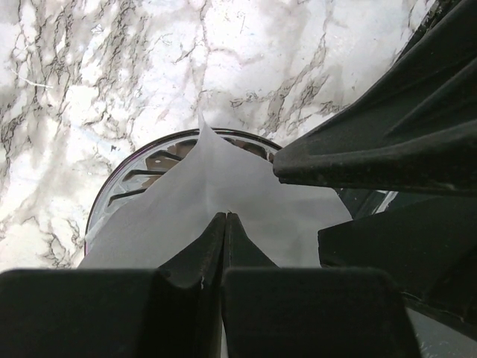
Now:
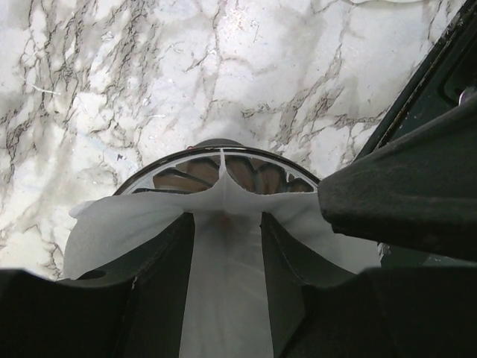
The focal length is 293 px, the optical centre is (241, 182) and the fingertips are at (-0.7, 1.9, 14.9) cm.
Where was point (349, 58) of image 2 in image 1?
[333, 47]
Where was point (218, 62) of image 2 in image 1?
[206, 53]
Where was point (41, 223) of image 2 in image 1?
[38, 214]
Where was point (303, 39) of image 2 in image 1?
[288, 28]
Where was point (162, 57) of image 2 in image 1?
[152, 49]
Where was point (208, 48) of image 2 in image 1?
[196, 40]
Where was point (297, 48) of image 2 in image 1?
[283, 37]
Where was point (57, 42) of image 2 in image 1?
[47, 36]
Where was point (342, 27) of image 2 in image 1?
[325, 17]
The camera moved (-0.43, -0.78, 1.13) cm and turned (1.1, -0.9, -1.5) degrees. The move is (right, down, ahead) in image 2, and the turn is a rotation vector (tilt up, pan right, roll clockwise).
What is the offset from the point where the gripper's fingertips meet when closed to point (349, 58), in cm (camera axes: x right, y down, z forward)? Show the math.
Same point in image 1: (333, 47)
Lens distortion: small
Without the rotation = (333, 47) rotated by (-1.1, 0.9, 1.5) degrees = (341, 56)
Shift in x = 341 - 349 = -8 px, too small to triangulate
Estimated depth: about 29.3 cm
Right of the camera = (x - centre x) * depth / focal length = (349 - 241) * 29.3 / 293 = 10.8 cm
Down from the camera = (y - centre y) * depth / focal length = (58 - 182) * 29.3 / 293 = -12.4 cm
From the fingertips = (right, down, depth) - fingertips = (10.8, -12.4, 29.3) - (-0.7, 1.9, 14.9) = (11.5, -14.3, 14.4) cm
If I closed now, would that point be between the fingertips? no
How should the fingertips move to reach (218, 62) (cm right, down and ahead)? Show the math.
Same point in image 1: (206, 53)
Lens distortion: small
Without the rotation = (206, 53) rotated by (-1.1, 0.9, 1.5) degrees = (214, 59)
Shift in x = 214 - 218 = -4 px, too small to triangulate
Estimated depth: about 28.6 cm
Right of the camera = (x - centre x) * depth / focal length = (218 - 241) * 28.6 / 293 = -2.2 cm
Down from the camera = (y - centre y) * depth / focal length = (62 - 182) * 28.6 / 293 = -11.7 cm
From the fingertips = (right, down, depth) - fingertips = (-2.2, -11.7, 28.6) - (-0.7, 1.9, 14.9) = (-1.5, -13.6, 13.7) cm
If I closed now, would that point be between the fingertips? no
